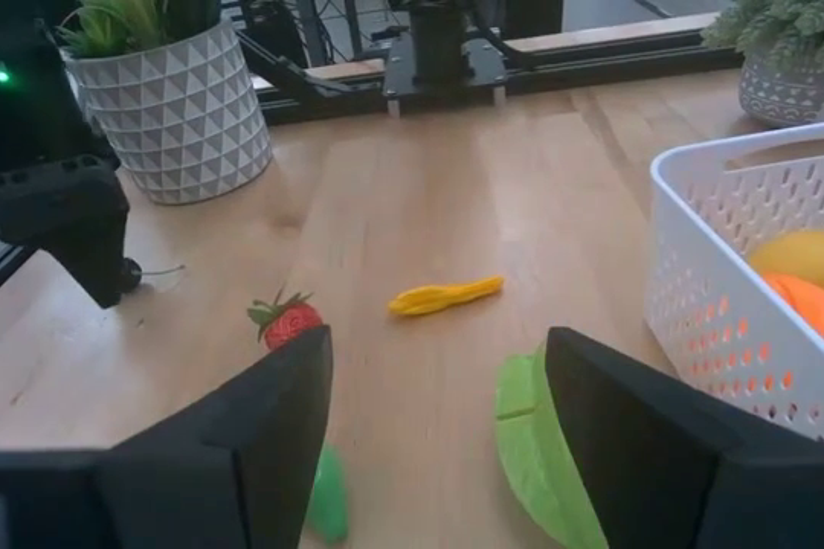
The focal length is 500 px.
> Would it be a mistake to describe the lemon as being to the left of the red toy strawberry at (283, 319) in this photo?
yes
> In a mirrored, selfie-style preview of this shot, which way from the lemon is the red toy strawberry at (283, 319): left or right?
right
